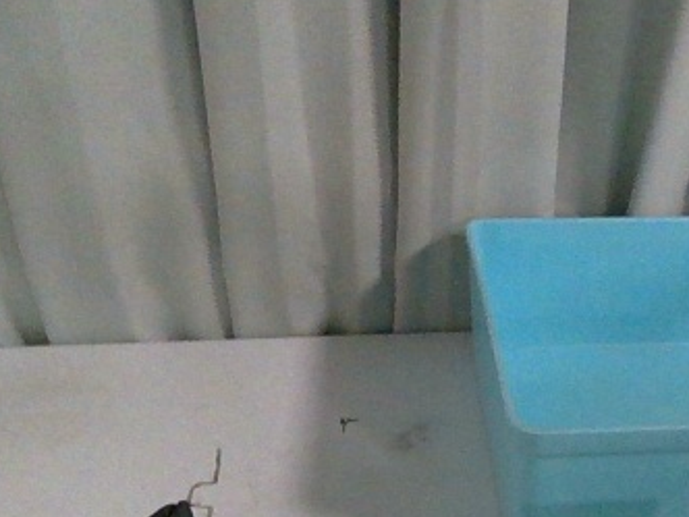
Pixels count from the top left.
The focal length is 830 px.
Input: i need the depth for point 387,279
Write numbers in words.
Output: sixty-one centimetres
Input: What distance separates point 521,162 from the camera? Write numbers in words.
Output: fifty-six centimetres
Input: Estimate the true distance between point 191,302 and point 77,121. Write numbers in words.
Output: fifteen centimetres
